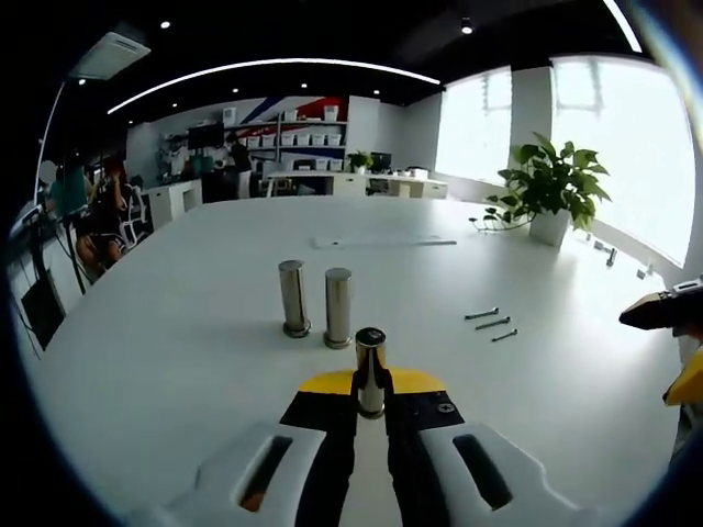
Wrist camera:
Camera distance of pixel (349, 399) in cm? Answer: 8 cm.
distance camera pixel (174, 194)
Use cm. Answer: 224 cm.
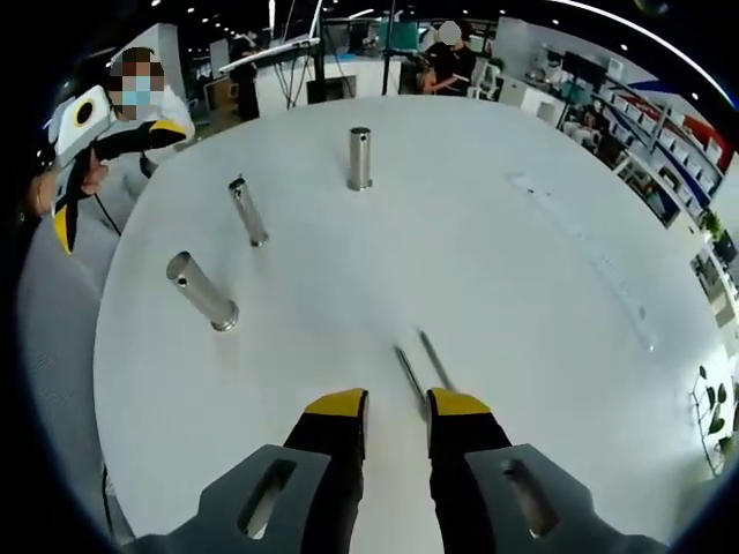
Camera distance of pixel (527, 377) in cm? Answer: 14 cm.
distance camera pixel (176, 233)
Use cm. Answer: 20 cm.
